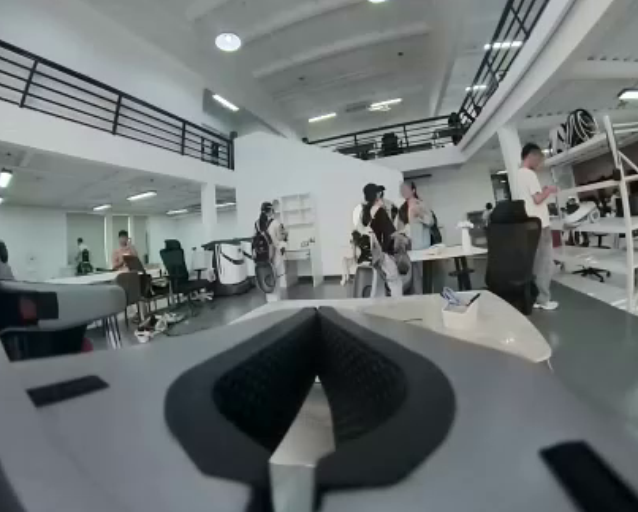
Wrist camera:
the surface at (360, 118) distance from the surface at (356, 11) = 4.52 m.
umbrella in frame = No.
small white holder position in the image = (456, 303)
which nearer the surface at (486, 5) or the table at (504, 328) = The table at (504, 328).
